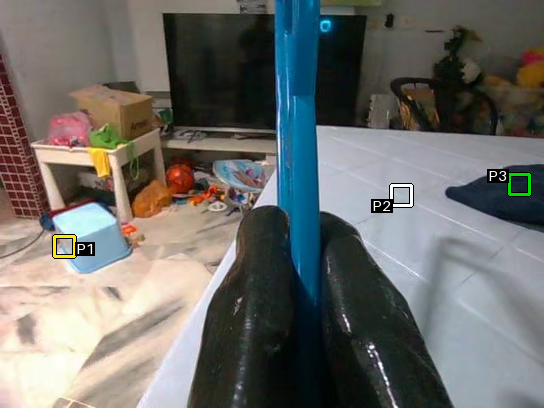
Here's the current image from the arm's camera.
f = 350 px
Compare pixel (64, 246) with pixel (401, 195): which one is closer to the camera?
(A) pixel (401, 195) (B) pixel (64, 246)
(A) pixel (401, 195)

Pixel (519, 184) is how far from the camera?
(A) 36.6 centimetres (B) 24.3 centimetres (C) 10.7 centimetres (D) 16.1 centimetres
(A) 36.6 centimetres

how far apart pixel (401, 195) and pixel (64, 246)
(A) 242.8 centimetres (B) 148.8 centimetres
(B) 148.8 centimetres

